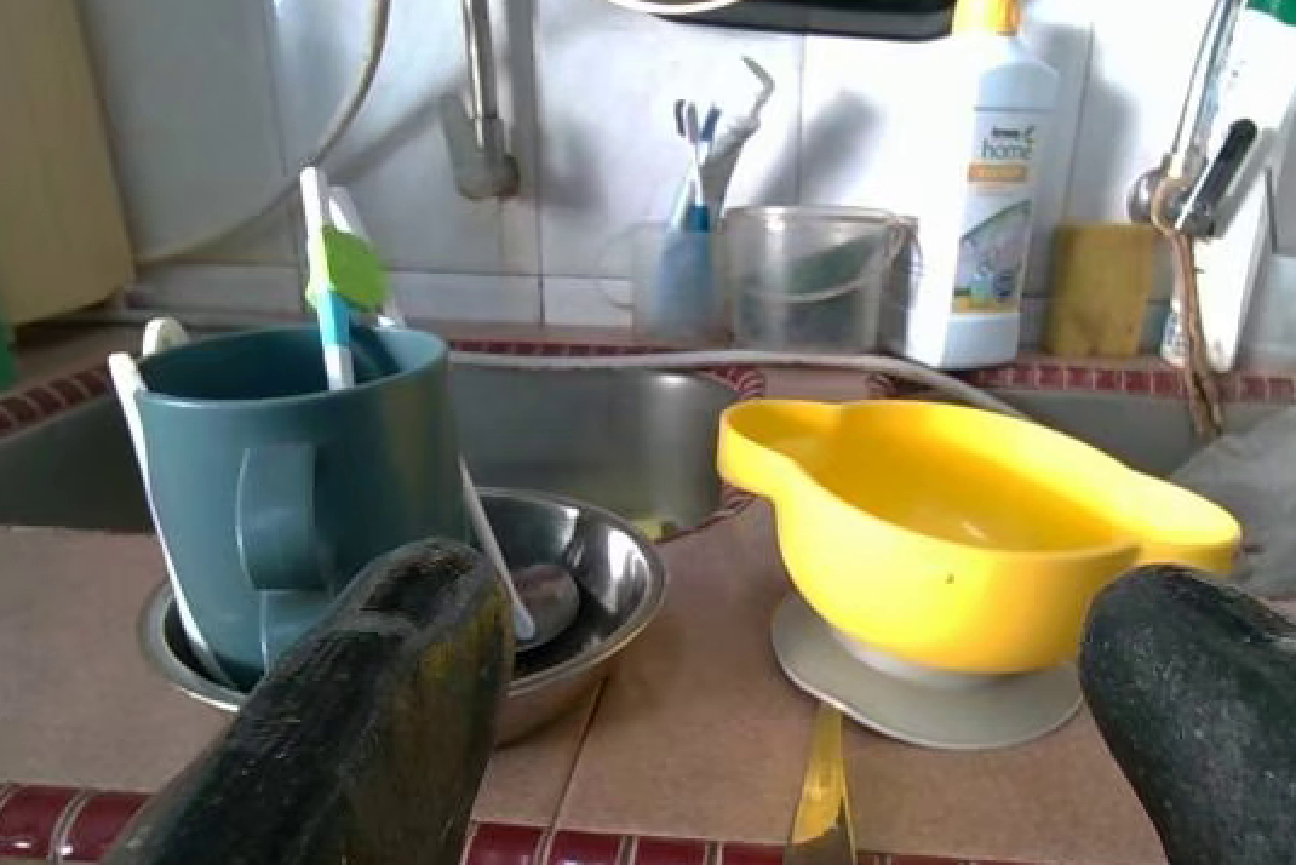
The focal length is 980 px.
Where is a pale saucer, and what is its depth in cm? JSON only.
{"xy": [912, 684], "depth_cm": 27.3}
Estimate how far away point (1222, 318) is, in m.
0.646
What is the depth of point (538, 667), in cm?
29.5
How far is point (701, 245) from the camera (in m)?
0.653
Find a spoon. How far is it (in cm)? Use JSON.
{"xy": [822, 829], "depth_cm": 23.0}
